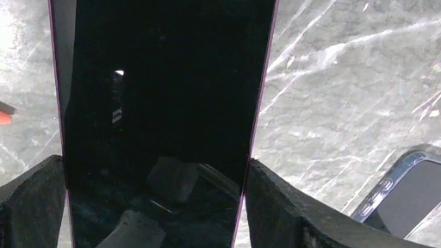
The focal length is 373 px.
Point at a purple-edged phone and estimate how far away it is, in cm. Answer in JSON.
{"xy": [162, 76], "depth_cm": 12.4}
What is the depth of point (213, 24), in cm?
11.6
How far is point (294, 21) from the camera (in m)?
0.209
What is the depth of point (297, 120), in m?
0.250
